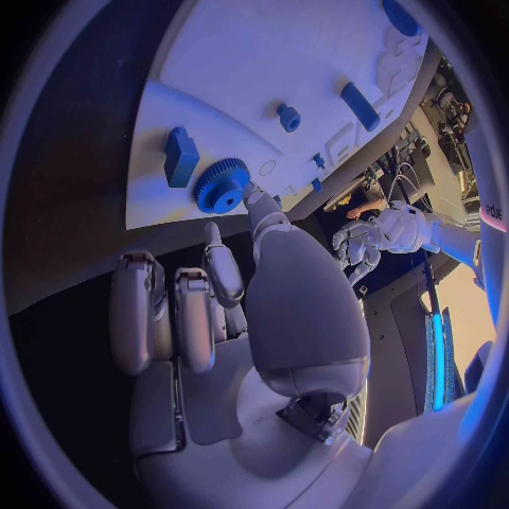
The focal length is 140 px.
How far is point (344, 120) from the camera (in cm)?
13.7
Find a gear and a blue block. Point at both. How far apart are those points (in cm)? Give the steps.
Gear: at (221, 186), depth ≈ 12.4 cm
Blue block: at (180, 154), depth ≈ 6.2 cm
Offset in the image plane ≈ 1.3 cm
Depth offset = 12.4 - 6.2 = 6.2 cm
Distance = √(offset in the image plane² + depth offset²) = √(1.3² + 6.2²) = 6.3 cm
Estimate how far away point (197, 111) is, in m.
0.068
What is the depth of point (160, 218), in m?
0.135
